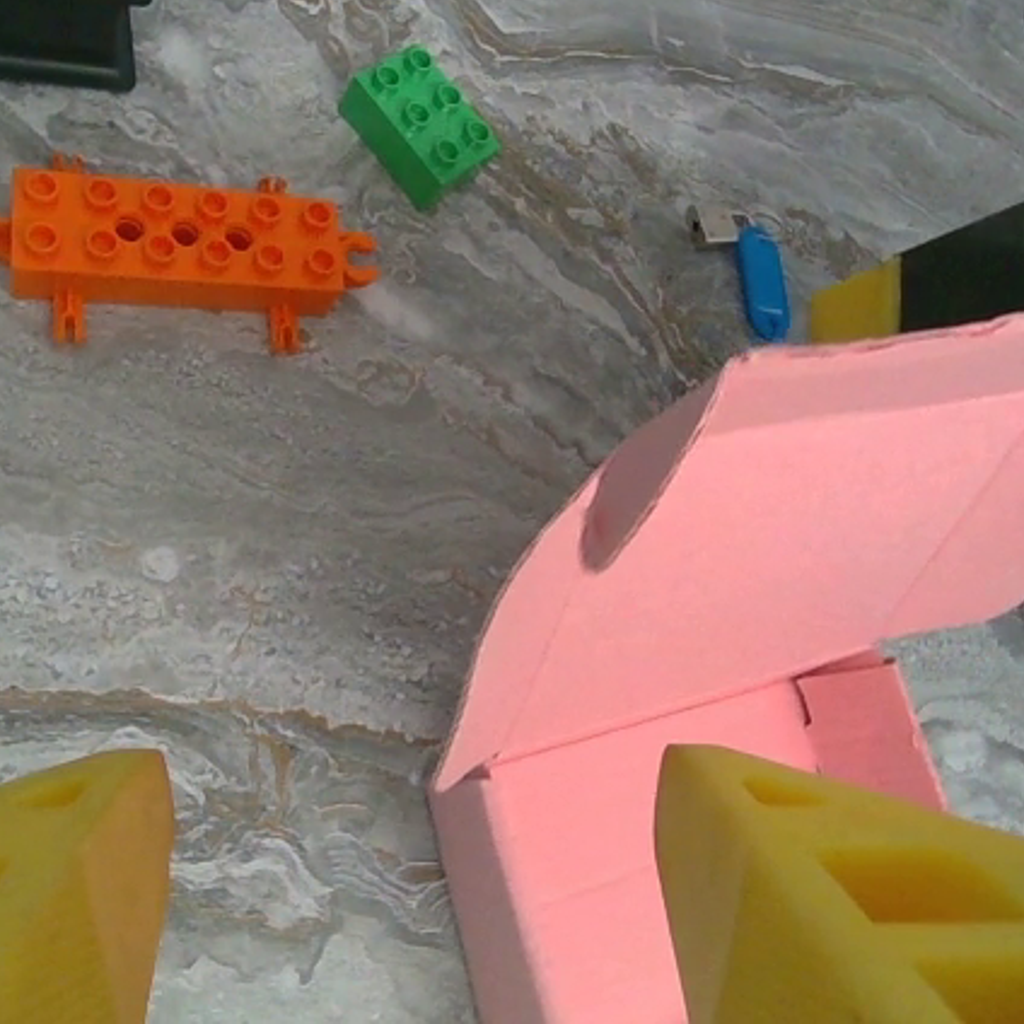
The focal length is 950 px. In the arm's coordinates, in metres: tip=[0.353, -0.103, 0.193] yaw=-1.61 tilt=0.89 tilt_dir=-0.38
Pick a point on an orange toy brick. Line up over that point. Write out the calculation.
Orange toy brick: pixel (83, 240)
Going straight down, the gripper lands at: (151, 808)
Offset right in the picture ≈ -0.037 m
Offset up in the picture ≈ 0.148 m
Picture right, in the arm's axes = (cos(yaw), sin(yaw)) = (cos(-1.61), sin(-1.61)) = (-0.039, -0.999)
Picture up, in the arm's axes = (-sin(yaw), cos(yaw)) = (0.999, -0.039)
Move = offset right × picture right + offset up × picture up = -0.037 × (-0.039, -0.999) + 0.148 × (0.999, -0.039) = (0.149, 0.031) m
Target = tip + move = (0.353, -0.103) + (0.149, 0.031) = (0.502, -0.072) m
Length of the move = √(0.149² + 0.031²) = 0.152 m
Already lined up (within 0.02 m)? 0.152 ≥ 0.02, so no
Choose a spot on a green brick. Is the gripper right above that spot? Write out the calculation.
Green brick: pixel (399, 105)
Going straight down, the gripper lands at: (151, 808)
Offset right in the picture ≈ 0.056 m
Offset up in the picture ≈ 0.223 m
Picture right, in the arm's axes = (cos(yaw), sin(yaw)) = (cos(-1.61), sin(-1.61)) = (-0.039, -0.999)
Picture up, in the arm's axes = (-sin(yaw), cos(yaw)) = (0.999, -0.039)
Move = offset right × picture right + offset up × picture up = 0.056 × (-0.039, -0.999) + 0.223 × (0.999, -0.039) = (0.221, -0.065) m
Target = tip + move = (0.353, -0.103) + (0.221, -0.065) = (0.574, -0.168) m
Length of the move = √(0.221² + (-0.065)²) = 0.230 m
Lined up (within 0.02 m)? 0.230 ≥ 0.02, so no
